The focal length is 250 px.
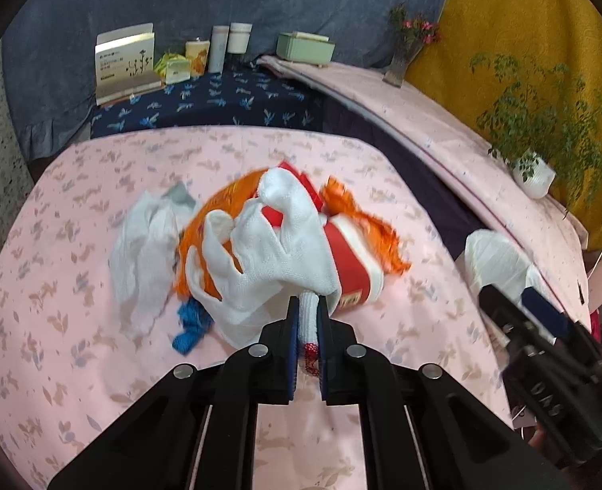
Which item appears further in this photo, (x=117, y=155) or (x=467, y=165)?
(x=467, y=165)

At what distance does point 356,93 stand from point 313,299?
0.634m

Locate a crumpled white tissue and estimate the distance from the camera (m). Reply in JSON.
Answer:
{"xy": [143, 251], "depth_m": 0.184}

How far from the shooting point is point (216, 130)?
37.1 cm

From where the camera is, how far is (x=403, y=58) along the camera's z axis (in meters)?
0.814

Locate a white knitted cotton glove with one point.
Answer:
(275, 243)

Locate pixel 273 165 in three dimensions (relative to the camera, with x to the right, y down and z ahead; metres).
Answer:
(-0.040, -0.114, 0.339)

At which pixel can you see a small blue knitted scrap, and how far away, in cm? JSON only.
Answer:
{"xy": [191, 327], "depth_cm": 17.1}

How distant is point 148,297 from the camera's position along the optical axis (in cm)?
17.7

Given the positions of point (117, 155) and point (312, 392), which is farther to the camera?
point (117, 155)

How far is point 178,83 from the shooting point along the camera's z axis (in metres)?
0.579

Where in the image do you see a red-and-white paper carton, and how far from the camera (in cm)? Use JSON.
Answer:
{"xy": [357, 267], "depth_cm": 20.9}

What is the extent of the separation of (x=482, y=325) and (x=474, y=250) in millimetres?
118

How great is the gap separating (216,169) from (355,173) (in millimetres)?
212

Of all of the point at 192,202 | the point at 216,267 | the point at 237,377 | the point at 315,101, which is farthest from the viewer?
the point at 315,101

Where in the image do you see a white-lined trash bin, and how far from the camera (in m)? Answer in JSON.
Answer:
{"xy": [495, 255], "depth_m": 0.376}

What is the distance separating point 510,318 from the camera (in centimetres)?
9.6

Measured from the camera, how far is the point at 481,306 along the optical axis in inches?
4.85

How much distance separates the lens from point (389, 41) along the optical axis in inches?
33.37

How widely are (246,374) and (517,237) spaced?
1.743 ft

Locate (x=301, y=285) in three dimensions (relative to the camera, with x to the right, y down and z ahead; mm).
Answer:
(0, 20, 121)

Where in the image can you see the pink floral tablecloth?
(67, 339)

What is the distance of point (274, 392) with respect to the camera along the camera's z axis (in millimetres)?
64
